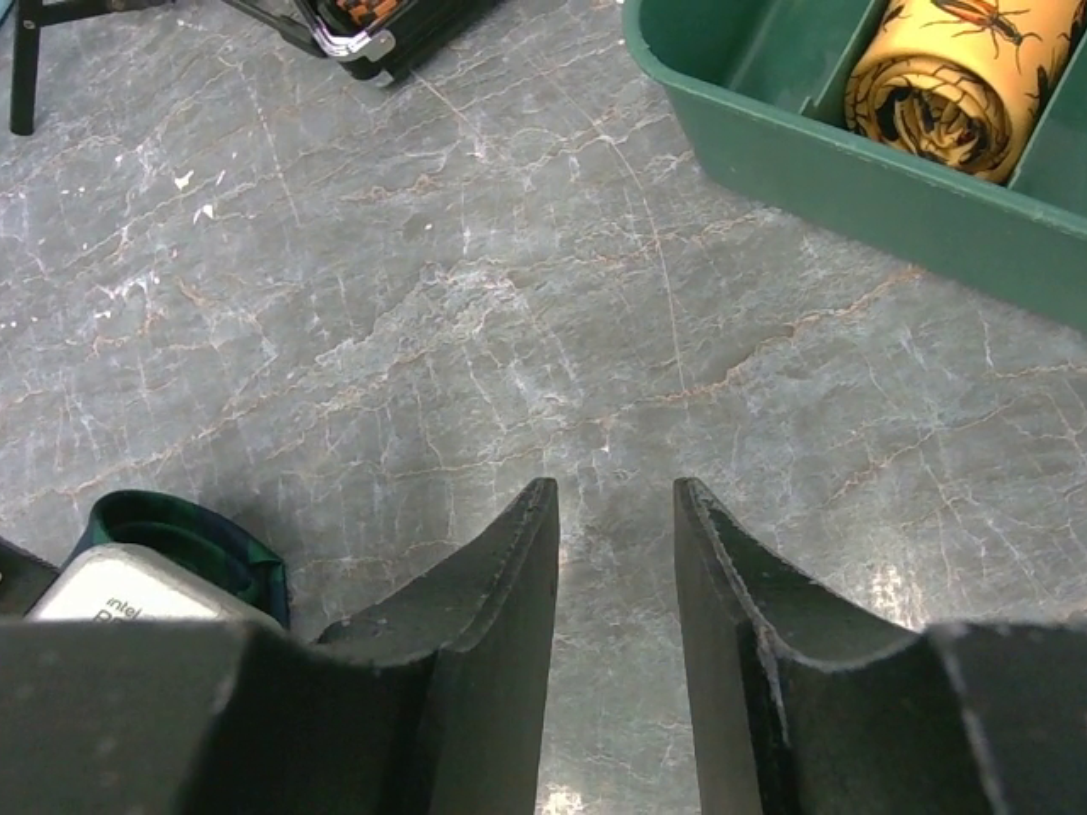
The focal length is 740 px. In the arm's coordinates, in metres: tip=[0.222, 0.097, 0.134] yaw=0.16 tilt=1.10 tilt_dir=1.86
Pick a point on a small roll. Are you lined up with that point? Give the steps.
Small roll: at (958, 68)
Going straight down, the gripper lands at: (708, 520)
Error right in the image ≈ 0.083 m
Error up in the image ≈ 0.118 m
Image right, in the arm's axes = (cos(yaw), sin(yaw)) = (cos(0.16), sin(0.16)) = (0.987, 0.159)
Image up, in the arm's axes = (-sin(yaw), cos(yaw)) = (-0.159, 0.987)
Move = error right × image right + error up × image up = 0.083 × (0.987, 0.159) + 0.118 × (-0.159, 0.987) = (0.063, 0.130) m
Goal = tip + move = (0.222, 0.097) + (0.063, 0.130) = (0.285, 0.227) m
Distance to move = √(0.063² + 0.130²) = 0.144 m
Lined up (within 0.02 m)? 0.144 ≥ 0.02, so no
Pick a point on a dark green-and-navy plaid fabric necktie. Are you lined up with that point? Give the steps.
Dark green-and-navy plaid fabric necktie: at (158, 522)
Going straight down, the gripper lands at: (708, 520)
Error right in the image ≈ -0.213 m
Error up in the image ≈ 0.001 m
Image right, in the arm's axes = (cos(yaw), sin(yaw)) = (cos(0.16), sin(0.16)) = (0.987, 0.159)
Image up, in the arm's axes = (-sin(yaw), cos(yaw)) = (-0.159, 0.987)
Move = error right × image right + error up × image up = -0.213 × (0.987, 0.159) + 0.001 × (-0.159, 0.987) = (-0.210, -0.033) m
Goal = tip + move = (0.222, 0.097) + (-0.210, -0.033) = (0.012, 0.064) m
Distance to move = √((-0.210)² + (-0.033)²) = 0.213 m
Lined up (within 0.02 m)? 0.213 ≥ 0.02, so no
